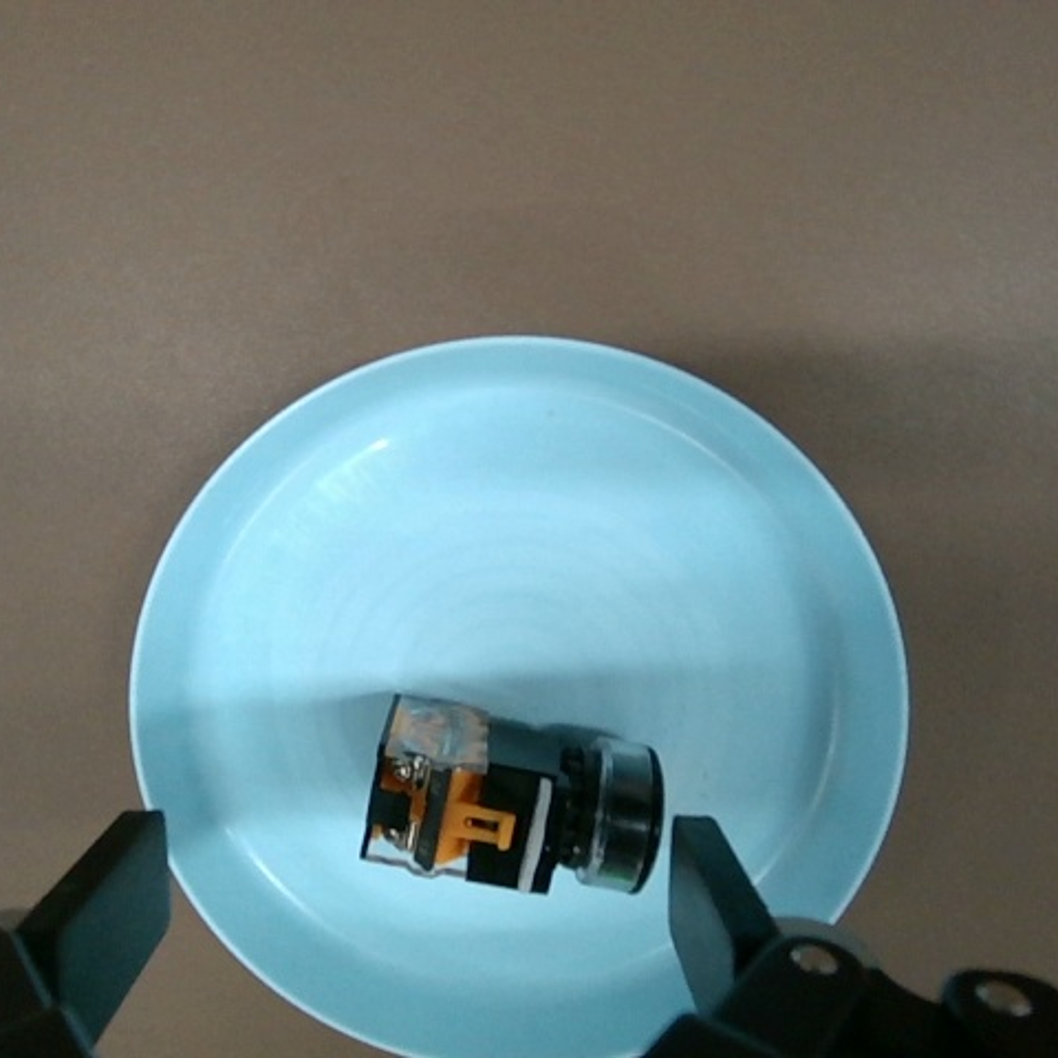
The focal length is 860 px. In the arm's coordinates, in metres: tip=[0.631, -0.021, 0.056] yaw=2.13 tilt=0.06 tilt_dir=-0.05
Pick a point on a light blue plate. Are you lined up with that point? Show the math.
Light blue plate: pixel (545, 530)
Going straight down, the gripper lands at: (430, 797)
Gap right in the image ~ 0.028 m
Gap up in the image ~ 0.057 m
Image right, in the arm's axes = (cos(yaw), sin(yaw)) = (cos(2.13), sin(2.13)) = (-0.531, 0.848)
Image up, in the arm's axes = (-sin(yaw), cos(yaw)) = (-0.848, -0.531)
Move = gap right * image right + gap up * image up = 0.028 * (-0.531, 0.848) + 0.057 * (-0.848, -0.531) = (-0.063, -0.007) m
Goal = tip + move = (0.631, -0.021) + (-0.063, -0.007) = (0.568, -0.028) m
Length of the move = sqrt((-0.063)**2 + (-0.007)**2) = 0.063 m
Lined up (within 0.02 m)? 0.063 >= 0.02, so no
